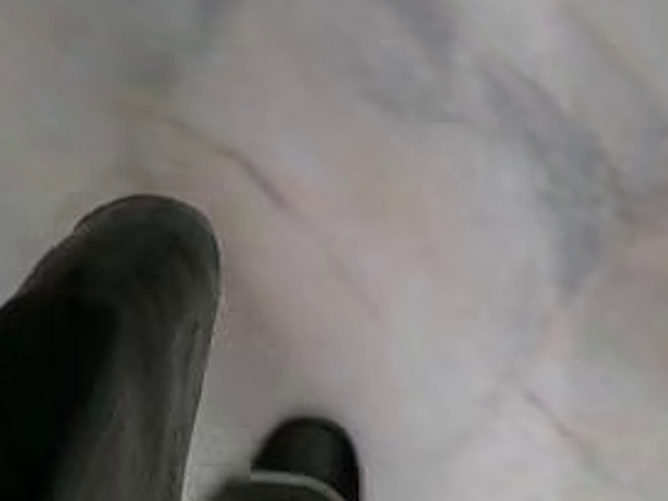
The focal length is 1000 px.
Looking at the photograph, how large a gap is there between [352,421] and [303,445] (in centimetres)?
3.8

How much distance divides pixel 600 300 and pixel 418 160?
0.141 metres

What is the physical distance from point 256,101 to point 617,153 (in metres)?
0.224

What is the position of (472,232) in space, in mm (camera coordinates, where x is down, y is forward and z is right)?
(-11, 610, 86)

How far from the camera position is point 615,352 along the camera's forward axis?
61.0 centimetres

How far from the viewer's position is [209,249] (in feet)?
0.347

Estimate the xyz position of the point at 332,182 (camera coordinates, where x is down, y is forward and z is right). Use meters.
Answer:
(-0.041, 0.611, 0.000)

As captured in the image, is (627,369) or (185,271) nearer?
(185,271)

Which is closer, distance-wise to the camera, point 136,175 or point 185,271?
point 185,271

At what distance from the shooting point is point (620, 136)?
61.0cm

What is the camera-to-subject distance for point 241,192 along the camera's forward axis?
0.611m

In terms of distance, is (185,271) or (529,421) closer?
(185,271)

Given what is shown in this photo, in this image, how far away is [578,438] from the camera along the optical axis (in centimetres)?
61.0

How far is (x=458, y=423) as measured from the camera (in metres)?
0.611

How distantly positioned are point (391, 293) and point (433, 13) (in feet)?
0.571

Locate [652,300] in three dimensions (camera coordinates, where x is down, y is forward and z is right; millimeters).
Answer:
(31, 610, 196)

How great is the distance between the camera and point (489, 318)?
61.1 centimetres

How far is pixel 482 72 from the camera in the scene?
61.0 cm

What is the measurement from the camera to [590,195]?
0.610 metres

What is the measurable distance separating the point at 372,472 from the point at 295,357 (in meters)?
0.084

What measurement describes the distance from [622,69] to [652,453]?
9.31 inches
